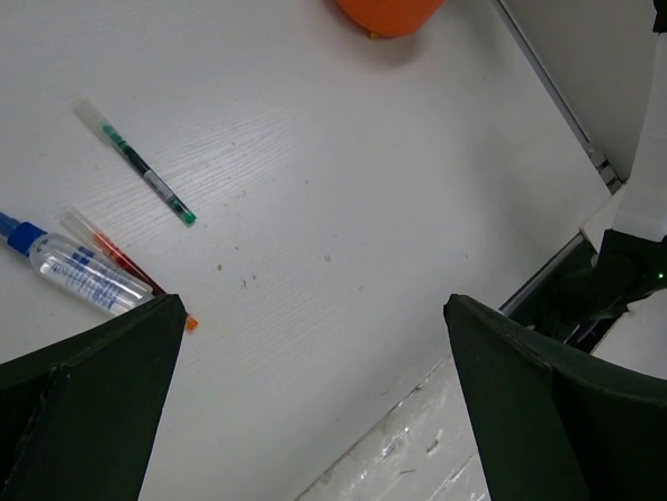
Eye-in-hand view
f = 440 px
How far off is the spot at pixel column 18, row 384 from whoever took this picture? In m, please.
About 0.074 metres.
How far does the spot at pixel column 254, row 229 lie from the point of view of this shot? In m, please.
It's about 0.423 metres away.
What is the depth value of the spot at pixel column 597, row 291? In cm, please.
Close to 48.4 centimetres.
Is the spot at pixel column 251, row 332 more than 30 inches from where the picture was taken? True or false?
false
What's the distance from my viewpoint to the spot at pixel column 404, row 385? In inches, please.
Maybe 17.7 inches.
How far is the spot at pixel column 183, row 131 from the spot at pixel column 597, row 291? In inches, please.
It's about 18.4 inches.
